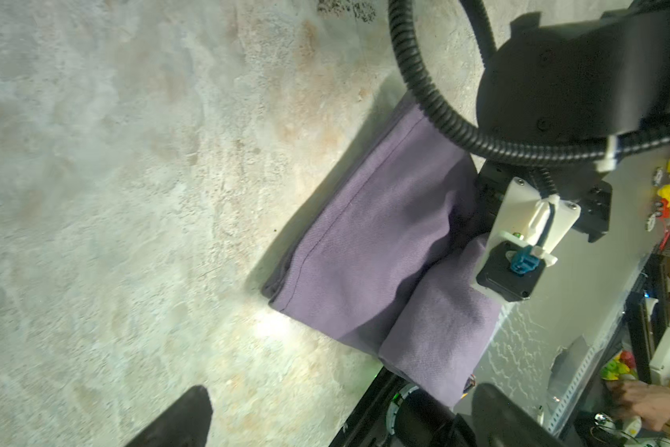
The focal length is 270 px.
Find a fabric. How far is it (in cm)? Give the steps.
Position in the image: (374, 276)
Edge pixels: (334, 195), (497, 318)
Apparent size = √((497 − 334)² + (318 − 195)²) = 204 px
Actual size ≈ 19.1 cm
Depth = focal length × actual size ÷ apparent size = 270 × 19.1 ÷ 204 = 25.3 cm
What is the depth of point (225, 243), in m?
0.21
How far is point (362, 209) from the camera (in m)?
0.25
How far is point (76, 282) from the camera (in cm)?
17.5
